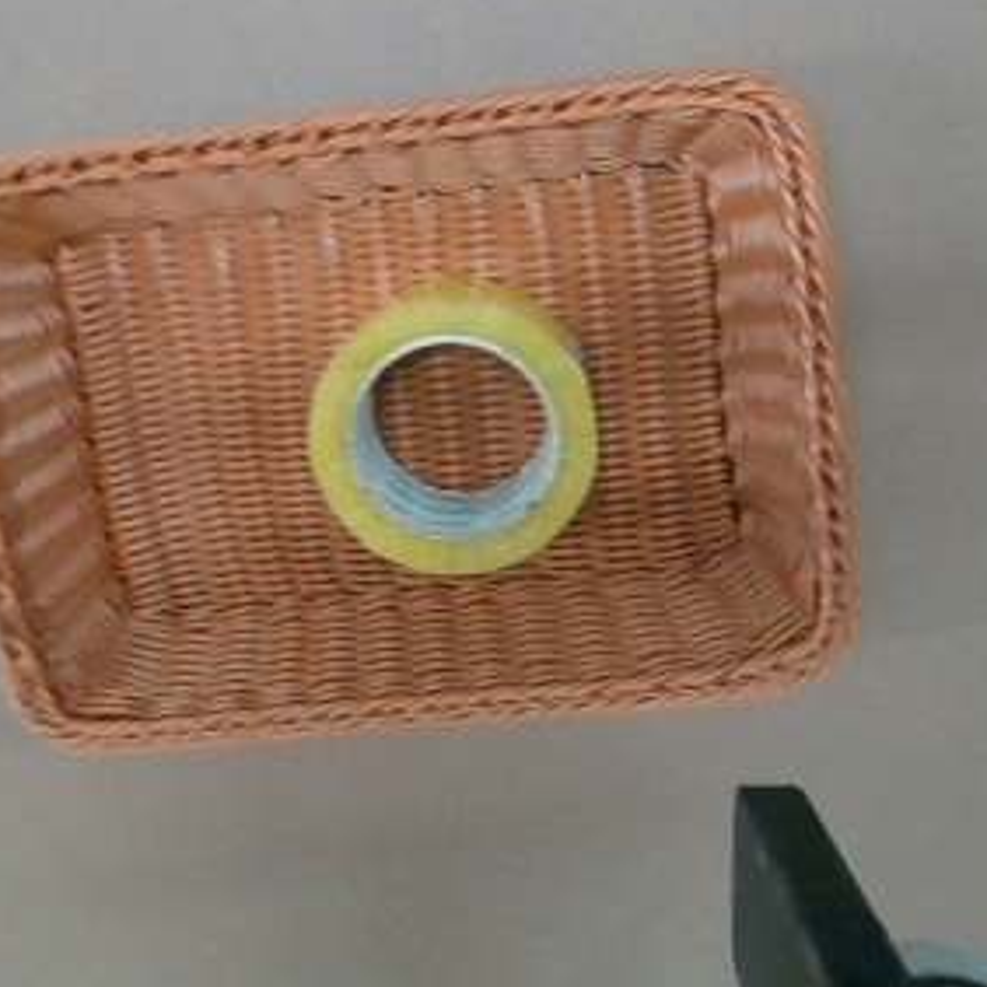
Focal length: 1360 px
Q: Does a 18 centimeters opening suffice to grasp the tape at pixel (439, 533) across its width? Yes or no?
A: Yes
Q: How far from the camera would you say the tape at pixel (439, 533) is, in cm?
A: It's roughly 55.3 centimeters from the lens.
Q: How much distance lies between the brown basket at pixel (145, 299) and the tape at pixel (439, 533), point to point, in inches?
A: approx 6.3 inches
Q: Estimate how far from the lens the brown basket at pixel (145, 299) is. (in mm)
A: Approximately 578 millimeters.
